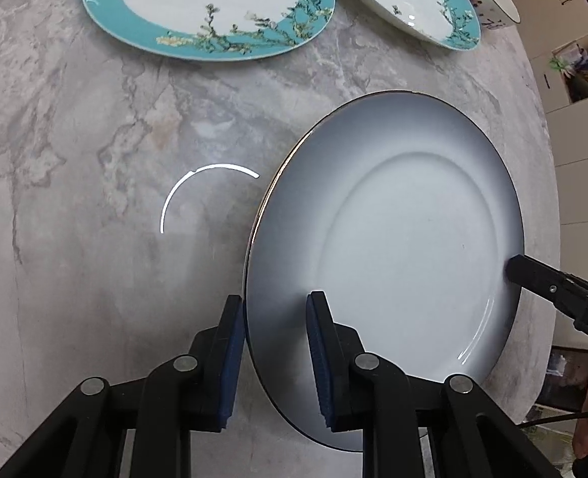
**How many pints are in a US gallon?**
There are 8 US pints in a US gallon.

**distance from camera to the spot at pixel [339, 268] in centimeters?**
14.0

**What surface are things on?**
They are on a grey, marble-patterned tabletop.

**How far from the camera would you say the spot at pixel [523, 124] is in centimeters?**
31.0

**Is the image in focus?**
Yes, mostly sharp

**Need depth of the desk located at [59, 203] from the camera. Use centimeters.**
13.2

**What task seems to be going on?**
Gripping or placing a plate

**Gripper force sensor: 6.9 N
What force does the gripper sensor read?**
The gripper force sensor reads 6.9 N.

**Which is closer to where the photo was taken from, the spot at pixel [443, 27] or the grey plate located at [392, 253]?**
grey plate located at [392, 253]

